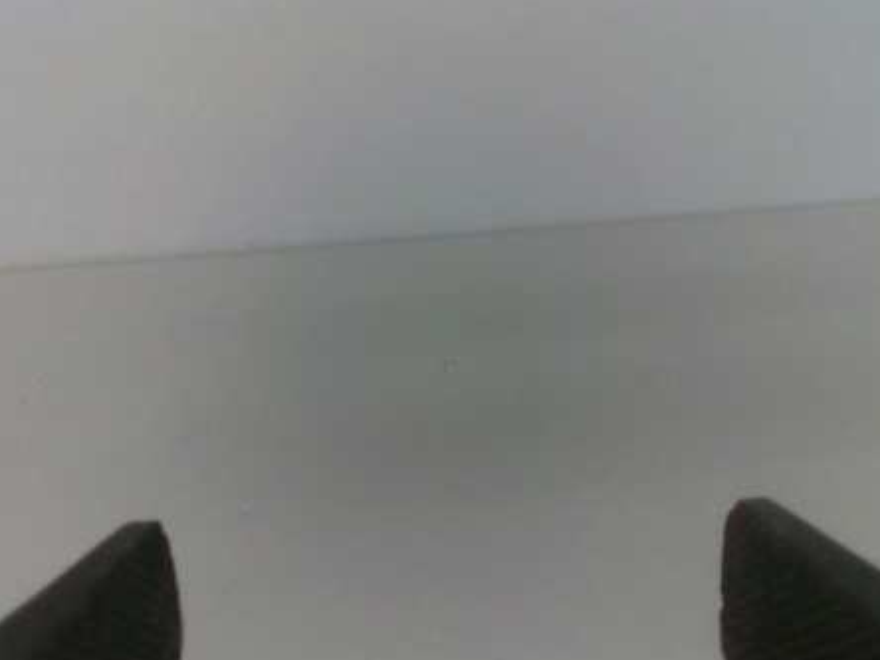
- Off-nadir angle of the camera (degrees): 48°
